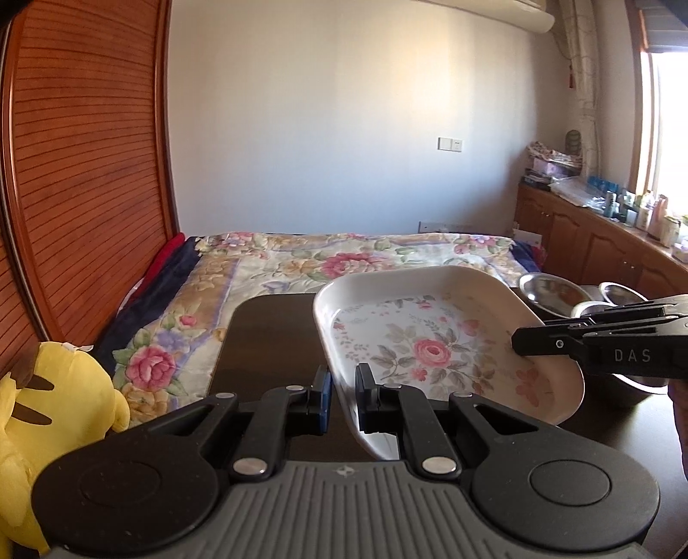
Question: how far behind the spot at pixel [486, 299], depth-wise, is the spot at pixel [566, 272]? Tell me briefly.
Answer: Something like 4.5 feet.

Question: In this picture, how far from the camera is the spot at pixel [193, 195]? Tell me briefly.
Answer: Roughly 6.4 feet from the viewpoint.

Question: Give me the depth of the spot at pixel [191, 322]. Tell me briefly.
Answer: Around 2.5 feet.

